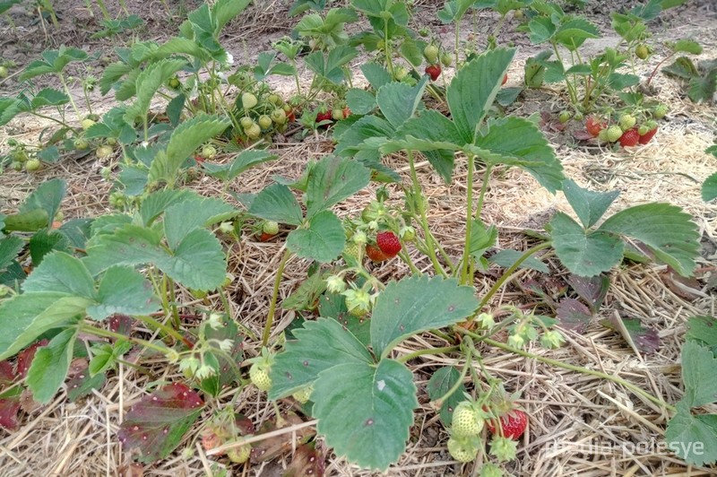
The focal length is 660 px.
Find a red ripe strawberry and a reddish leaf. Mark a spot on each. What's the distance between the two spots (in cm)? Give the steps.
Red ripe strawberry: at (510, 424), depth: about 44.4 cm
Reddish leaf: at (159, 421), depth: about 48.7 cm
Offset in the image plane: about 24.8 cm
Depth offset = 48.7 - 44.4 = 4.3 cm
Total distance = sqrt(offset in the image plane^2 + depth offset^2) = sqrt(24.8^2 + 4.3^2) = 25.2 cm
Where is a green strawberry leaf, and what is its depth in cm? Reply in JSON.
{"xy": [149, 249], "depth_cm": 44.8}
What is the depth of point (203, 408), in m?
0.501
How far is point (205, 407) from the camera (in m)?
0.511
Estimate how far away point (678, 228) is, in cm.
47.3
